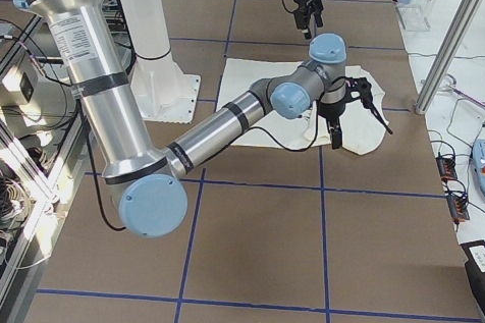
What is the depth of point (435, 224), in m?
1.16
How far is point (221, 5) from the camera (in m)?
1.89
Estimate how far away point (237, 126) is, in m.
0.87
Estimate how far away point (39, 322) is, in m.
0.99
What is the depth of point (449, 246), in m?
1.12
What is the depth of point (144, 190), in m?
0.63
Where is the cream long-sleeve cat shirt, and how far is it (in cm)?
(360, 126), 139.9 cm
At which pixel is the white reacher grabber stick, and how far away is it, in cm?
(449, 83), 170.8 cm
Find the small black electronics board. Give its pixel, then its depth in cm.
(446, 165), 137.5 cm
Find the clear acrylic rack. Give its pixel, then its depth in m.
(414, 4), 1.919 m
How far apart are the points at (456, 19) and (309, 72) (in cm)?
66.9
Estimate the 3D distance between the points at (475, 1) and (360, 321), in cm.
95.3
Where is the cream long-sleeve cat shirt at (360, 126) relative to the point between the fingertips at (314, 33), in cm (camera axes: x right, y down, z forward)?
19.1, 29.4, 12.6
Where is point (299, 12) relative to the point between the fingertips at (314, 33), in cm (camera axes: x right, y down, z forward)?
-6.3, -2.3, -9.4
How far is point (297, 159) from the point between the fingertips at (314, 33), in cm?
42.9
